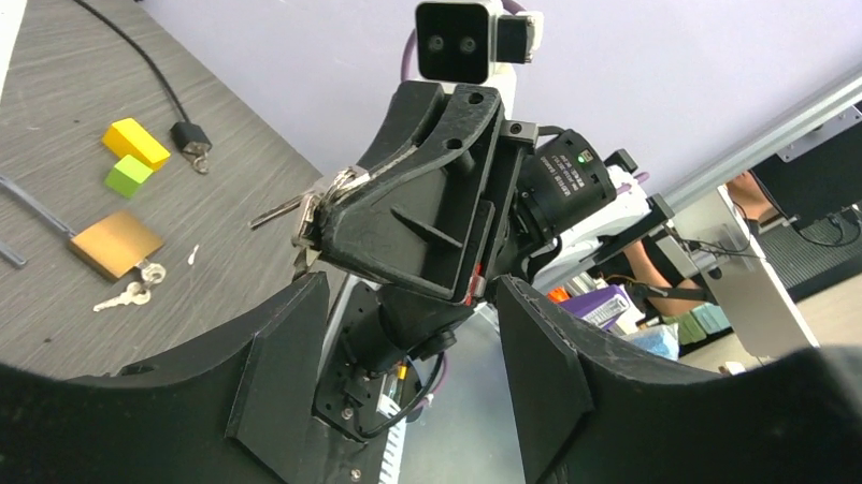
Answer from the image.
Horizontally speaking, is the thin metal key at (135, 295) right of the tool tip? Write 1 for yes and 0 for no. 0
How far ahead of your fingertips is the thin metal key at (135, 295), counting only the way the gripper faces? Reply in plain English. The along-axis distance from the fingertips to the thin metal key at (135, 295) works out to 4.6 in.
